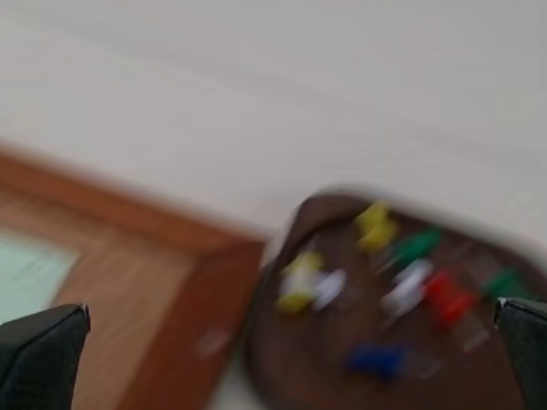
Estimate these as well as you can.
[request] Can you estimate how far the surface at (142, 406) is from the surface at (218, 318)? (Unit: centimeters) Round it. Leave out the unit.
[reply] 3
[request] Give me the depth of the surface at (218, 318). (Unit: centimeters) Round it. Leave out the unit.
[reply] 16
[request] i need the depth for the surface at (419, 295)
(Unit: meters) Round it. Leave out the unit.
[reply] 0.19
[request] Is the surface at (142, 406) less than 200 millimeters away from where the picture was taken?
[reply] yes
